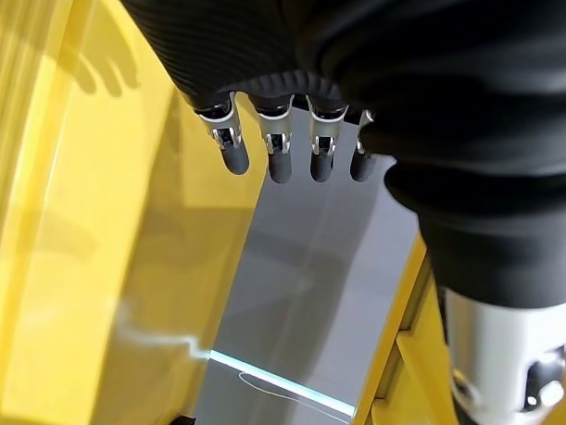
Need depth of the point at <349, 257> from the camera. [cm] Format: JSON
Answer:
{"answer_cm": 67.5}
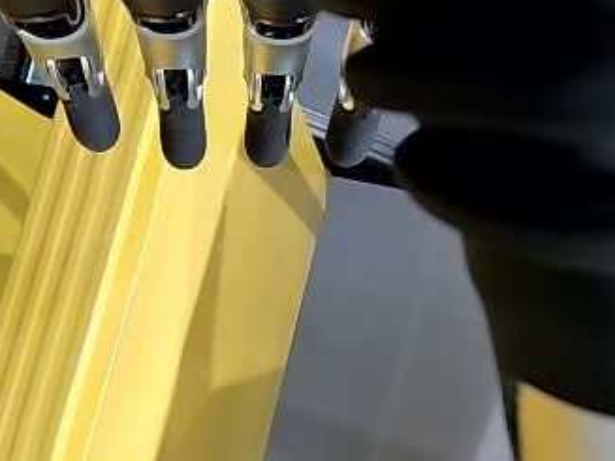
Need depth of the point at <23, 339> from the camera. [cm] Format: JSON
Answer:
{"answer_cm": 19.7}
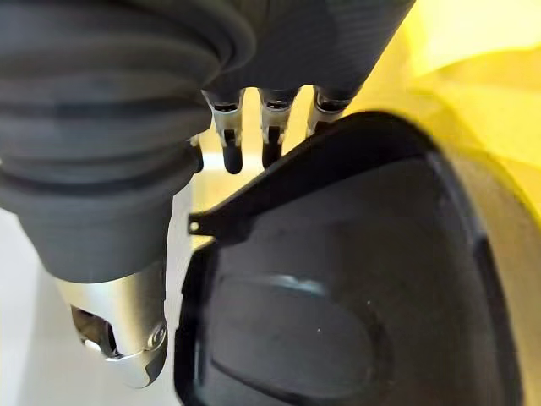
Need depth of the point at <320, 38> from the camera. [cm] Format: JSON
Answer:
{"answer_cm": 6.9}
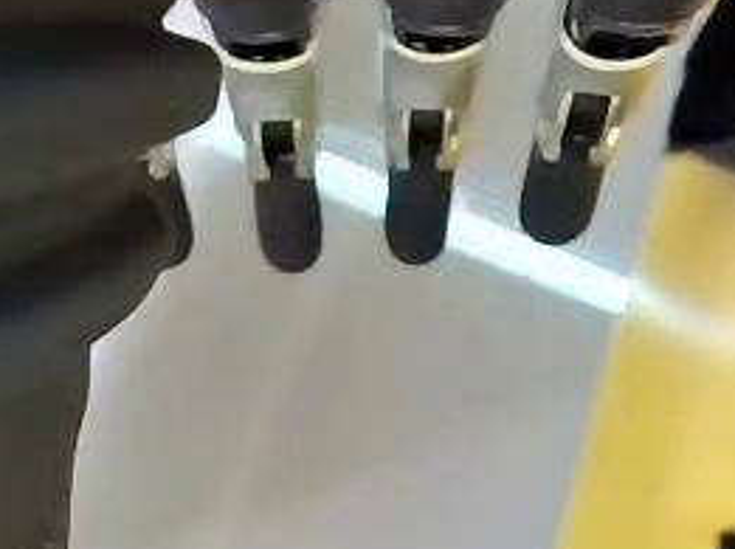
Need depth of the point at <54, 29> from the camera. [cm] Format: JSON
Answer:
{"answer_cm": 6.2}
